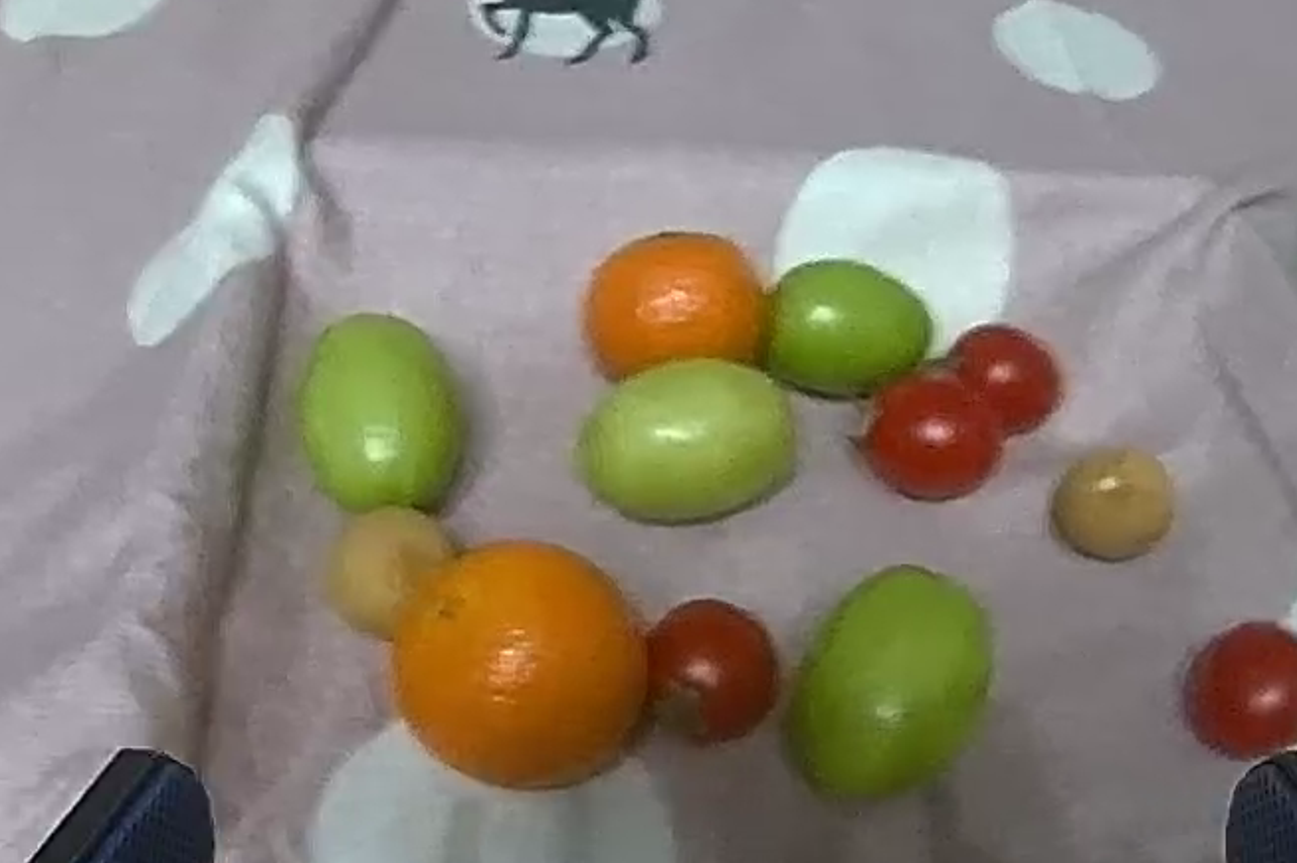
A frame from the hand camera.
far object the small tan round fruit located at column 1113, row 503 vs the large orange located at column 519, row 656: the small tan round fruit
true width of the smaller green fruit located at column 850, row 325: 4.2 centimeters
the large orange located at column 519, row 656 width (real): 4.5 centimeters
